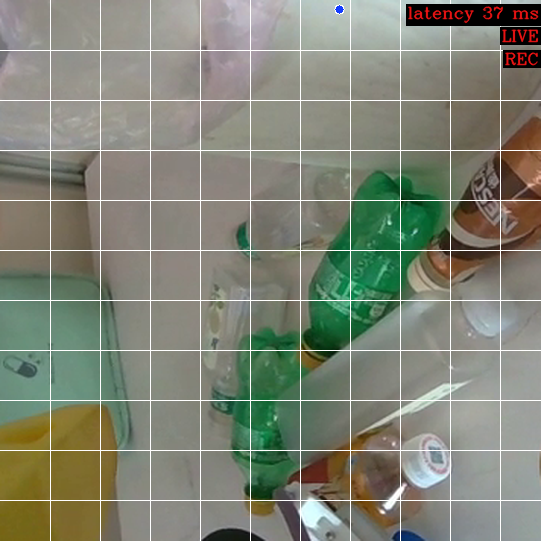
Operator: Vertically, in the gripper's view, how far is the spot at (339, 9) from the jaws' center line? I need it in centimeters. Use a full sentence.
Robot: In the gripper frame, the vertical correction needed to align with the spot at (339, 9) is 3.9 cm up.
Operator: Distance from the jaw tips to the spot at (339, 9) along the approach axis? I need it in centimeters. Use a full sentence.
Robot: The spot at (339, 9) lies ahead of the gripper tips, along the gripper axis, by 19.7 cm.
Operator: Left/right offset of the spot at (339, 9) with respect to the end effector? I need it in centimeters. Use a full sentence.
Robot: Centering the tool tip on the spot at (339, 9) calls for a sideways translation of 0.5 cm to the right.
